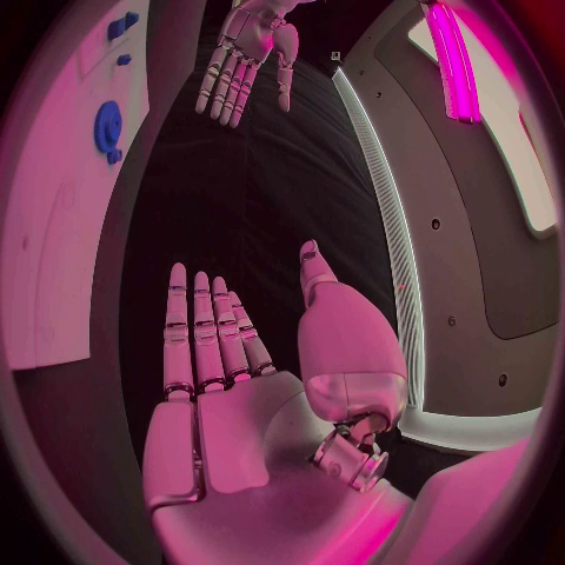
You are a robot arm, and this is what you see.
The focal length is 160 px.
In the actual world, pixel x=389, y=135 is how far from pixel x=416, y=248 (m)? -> Best guess: 1.124 metres.
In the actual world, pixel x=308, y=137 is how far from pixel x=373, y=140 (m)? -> Best guess: 1.154 metres.
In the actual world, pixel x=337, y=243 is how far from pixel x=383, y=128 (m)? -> Best guess: 1.624 metres.
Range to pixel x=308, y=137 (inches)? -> Somewhere near 43.4 inches.
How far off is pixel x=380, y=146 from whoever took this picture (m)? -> Roughly 1.420 metres.
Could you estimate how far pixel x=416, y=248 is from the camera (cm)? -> It's 115.6 centimetres away.
